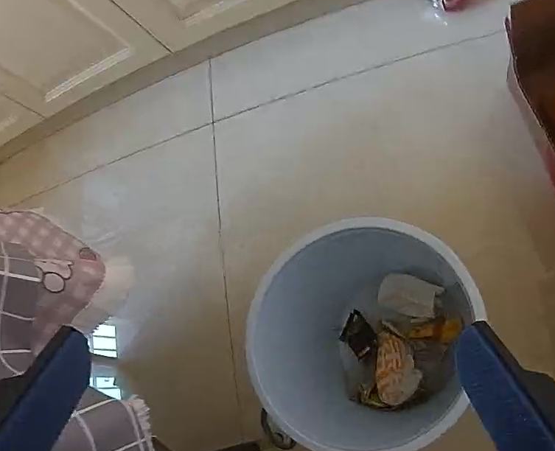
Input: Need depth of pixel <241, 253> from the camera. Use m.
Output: 0.811 metres, roughly.
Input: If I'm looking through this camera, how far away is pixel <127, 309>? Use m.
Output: It's about 0.889 metres away.
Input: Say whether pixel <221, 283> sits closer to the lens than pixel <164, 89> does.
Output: Yes
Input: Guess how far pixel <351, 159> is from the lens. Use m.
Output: 0.769 metres from the camera.
